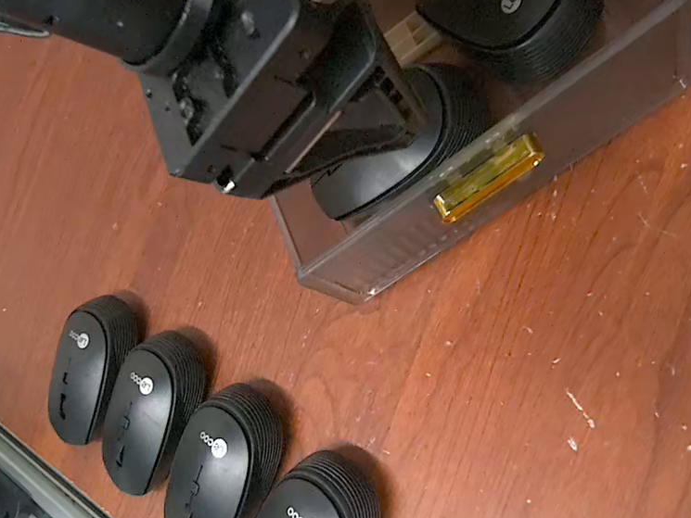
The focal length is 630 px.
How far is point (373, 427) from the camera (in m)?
0.331
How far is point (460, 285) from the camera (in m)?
0.322
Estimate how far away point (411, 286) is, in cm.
33.5
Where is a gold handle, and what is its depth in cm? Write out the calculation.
Position in the image: (504, 169)
Edge pixels: (439, 212), (538, 143)
Span in pixels = sqrt((538 - 439)^2 + (212 - 143)^2) = 121 px
Real span ≈ 5.0 cm
Depth = focal length * real span / span in pixels = 630 * 5.0 / 121 = 26.0 cm
